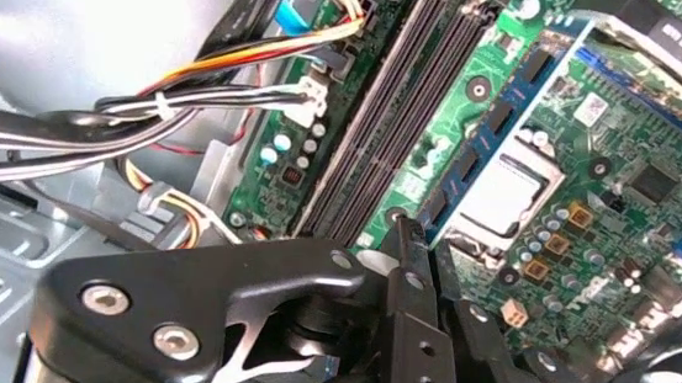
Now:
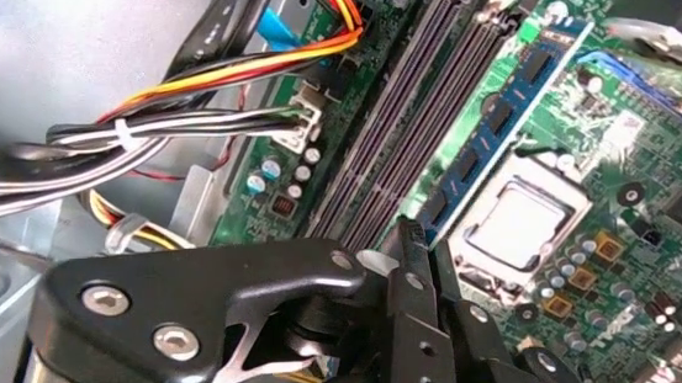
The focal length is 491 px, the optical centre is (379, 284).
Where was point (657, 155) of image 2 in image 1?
[621, 133]
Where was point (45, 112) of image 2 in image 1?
[81, 92]
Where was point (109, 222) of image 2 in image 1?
[140, 187]
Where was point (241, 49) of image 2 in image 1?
[261, 34]
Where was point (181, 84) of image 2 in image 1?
[211, 62]
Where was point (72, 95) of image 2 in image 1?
[106, 77]
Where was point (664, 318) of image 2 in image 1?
[631, 281]
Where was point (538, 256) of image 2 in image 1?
[517, 223]
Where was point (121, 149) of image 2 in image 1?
[158, 118]
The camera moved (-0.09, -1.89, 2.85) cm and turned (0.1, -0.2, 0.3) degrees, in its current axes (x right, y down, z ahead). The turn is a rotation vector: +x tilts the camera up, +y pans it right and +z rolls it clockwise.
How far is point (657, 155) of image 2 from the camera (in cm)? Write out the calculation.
Same point in image 1: (621, 133)
Lens distortion: small
Without the rotation = (621, 133) rotated by (-0.1, 0.2, -0.3) degrees = (622, 132)
Disparity in x = 622 - 657 = -35 px
Pixels from centre = 622 - 379 = 243 px
Depth = (focal length × move right - pixels from centre × move ahead) / disparity = (491 × (-0.09) - 243 × 2.85) / (-35) = (-44.19 - 692.55) / (-35) = -736.74 / (-35) = 21.0 cm
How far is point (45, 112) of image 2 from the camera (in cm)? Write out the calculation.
Same point in image 1: (81, 92)
Lens distortion: small
Without the rotation = (81, 92) rotated by (-0.1, 0.2, -0.3) degrees = (83, 95)
Disparity in x = 83 - 45 = 38 px
Pixels from centre = 83 - 379 = -296 px
Depth = (focal length × move right - pixels from centre × move ahead) / disparity = (491 × (-0.09) - (-296) × 2.85) / 38 = (-44.19 - (-843.6)) / 38 = 799.41 / 38 = 21.0 cm
